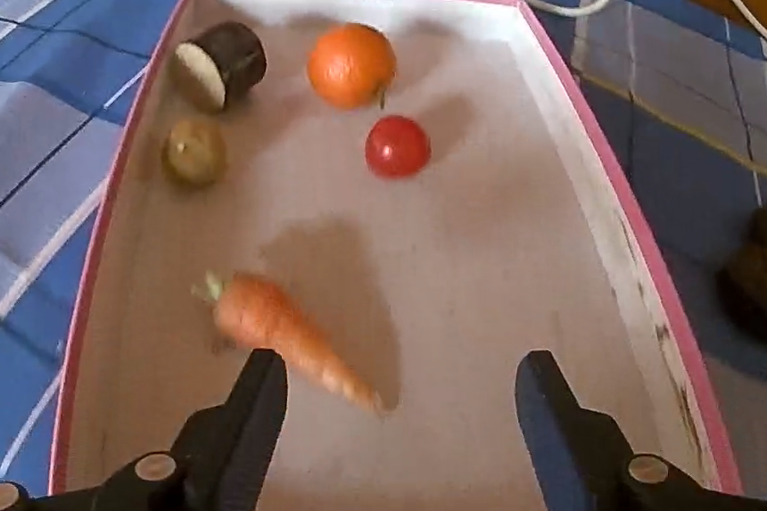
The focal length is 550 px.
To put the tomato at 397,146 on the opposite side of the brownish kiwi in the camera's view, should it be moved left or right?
left
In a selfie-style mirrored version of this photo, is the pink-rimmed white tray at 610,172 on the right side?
no
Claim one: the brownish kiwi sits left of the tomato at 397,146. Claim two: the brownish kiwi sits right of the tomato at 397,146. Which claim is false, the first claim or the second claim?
the second claim
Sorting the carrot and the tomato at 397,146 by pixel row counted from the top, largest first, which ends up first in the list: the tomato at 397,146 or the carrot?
the carrot
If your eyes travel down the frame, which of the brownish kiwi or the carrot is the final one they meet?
the carrot
